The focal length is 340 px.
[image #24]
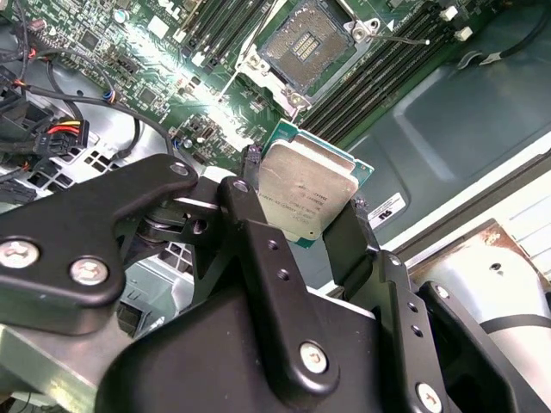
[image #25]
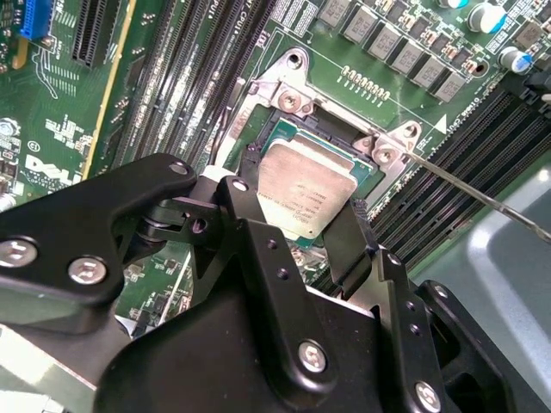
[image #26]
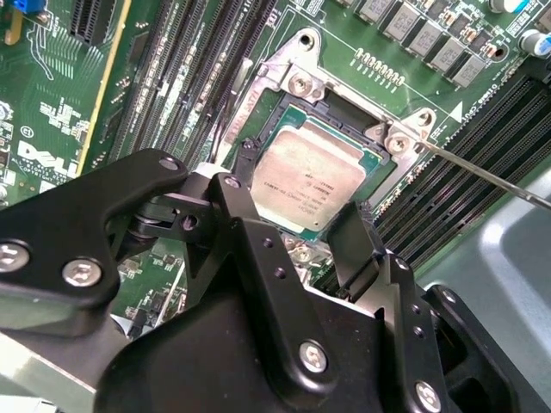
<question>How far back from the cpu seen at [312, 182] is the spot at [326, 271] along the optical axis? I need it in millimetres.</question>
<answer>40</answer>
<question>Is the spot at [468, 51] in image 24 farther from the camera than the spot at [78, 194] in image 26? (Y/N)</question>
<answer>Y.</answer>
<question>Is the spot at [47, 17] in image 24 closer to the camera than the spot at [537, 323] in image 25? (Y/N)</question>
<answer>N.</answer>
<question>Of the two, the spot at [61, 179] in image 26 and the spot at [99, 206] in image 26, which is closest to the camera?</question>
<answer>spot at [99, 206] in image 26</answer>
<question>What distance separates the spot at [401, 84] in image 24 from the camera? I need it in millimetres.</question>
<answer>285</answer>
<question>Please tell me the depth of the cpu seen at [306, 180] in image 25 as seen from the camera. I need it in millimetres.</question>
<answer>147</answer>
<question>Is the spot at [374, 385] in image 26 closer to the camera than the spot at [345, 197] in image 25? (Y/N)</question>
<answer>Y.</answer>
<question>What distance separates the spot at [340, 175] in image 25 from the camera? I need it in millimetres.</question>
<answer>146</answer>
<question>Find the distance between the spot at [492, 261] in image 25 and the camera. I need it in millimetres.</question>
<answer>159</answer>
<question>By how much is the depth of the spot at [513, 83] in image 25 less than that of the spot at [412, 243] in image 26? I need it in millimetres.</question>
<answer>48</answer>
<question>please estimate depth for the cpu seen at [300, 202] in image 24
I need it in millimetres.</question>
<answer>148</answer>
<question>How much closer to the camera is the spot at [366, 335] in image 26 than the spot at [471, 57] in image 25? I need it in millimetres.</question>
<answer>38</answer>
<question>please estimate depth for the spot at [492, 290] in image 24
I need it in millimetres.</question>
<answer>371</answer>
